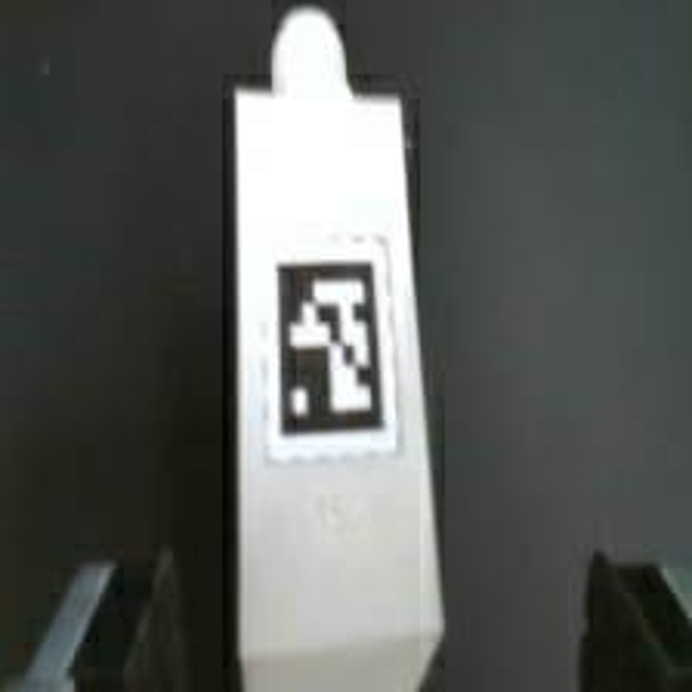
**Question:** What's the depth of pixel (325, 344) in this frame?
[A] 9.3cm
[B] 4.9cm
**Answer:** [A]

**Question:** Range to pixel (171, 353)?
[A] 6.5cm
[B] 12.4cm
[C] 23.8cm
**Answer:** [B]

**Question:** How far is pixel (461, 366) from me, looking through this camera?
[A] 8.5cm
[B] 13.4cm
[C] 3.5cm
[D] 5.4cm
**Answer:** [B]

